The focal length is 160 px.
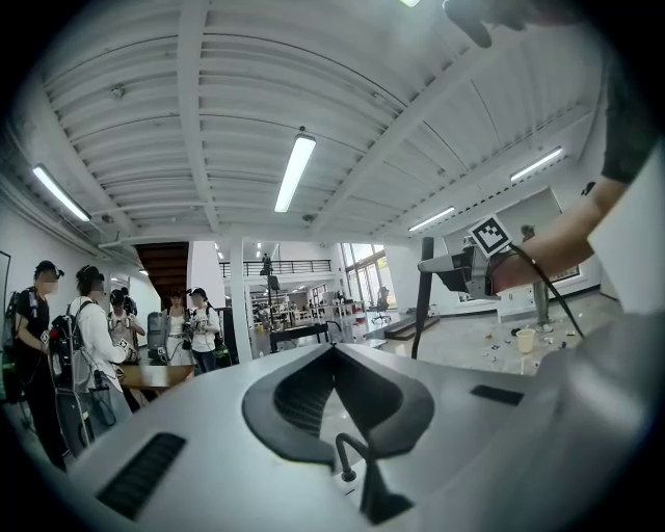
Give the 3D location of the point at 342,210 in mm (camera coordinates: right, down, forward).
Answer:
(204, -1087, 2979)

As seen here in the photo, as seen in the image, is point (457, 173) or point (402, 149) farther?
point (457, 173)

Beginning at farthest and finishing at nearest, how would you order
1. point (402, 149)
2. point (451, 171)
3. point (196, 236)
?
point (196, 236) → point (451, 171) → point (402, 149)

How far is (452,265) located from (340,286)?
509.1 centimetres

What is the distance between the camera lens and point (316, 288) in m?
5.232

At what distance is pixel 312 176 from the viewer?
196.8 cm

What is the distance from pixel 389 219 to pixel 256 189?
2999 mm

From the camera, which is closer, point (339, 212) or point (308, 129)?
point (308, 129)

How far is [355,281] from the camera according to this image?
545.1 centimetres

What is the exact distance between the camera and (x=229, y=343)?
245.5 centimetres

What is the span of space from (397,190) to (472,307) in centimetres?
399.2

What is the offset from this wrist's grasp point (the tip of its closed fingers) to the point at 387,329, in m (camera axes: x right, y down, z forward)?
(1.452, 1.658, 3.753)

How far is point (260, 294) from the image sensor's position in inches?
187.50

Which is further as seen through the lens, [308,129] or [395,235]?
[395,235]

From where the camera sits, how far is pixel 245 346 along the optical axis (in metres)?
2.268

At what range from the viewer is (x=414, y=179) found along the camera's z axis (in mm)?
2233

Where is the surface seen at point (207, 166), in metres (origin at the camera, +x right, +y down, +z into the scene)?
(-1.473, -1.171, 1.377)

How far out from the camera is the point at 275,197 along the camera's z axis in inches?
89.16

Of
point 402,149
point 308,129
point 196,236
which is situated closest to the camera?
point 308,129

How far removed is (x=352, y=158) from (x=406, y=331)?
3.870m

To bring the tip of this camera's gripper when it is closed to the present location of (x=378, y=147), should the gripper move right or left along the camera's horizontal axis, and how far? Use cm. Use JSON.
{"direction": "right", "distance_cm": 52.4}

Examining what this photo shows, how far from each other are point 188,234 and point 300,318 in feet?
12.478

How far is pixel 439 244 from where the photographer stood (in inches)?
175.16

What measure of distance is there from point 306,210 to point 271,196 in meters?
0.660

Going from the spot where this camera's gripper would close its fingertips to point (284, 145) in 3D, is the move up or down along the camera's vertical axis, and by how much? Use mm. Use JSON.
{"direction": "up", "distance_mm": 1360}

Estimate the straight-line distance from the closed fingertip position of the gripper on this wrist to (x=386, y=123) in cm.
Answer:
203.2

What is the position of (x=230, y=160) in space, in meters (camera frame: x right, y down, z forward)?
(-1.168, -1.208, 1.413)
